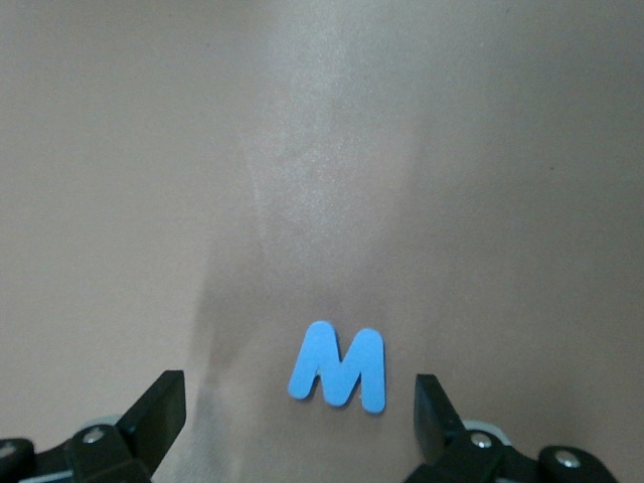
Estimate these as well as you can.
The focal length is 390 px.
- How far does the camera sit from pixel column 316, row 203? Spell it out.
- seven inches
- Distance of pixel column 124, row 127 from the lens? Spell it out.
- seven inches
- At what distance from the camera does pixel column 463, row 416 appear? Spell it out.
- six inches
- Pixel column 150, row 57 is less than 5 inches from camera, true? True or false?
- false
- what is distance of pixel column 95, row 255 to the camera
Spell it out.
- seven inches
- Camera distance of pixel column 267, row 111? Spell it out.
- seven inches
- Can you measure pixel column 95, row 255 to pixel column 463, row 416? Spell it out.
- seven inches
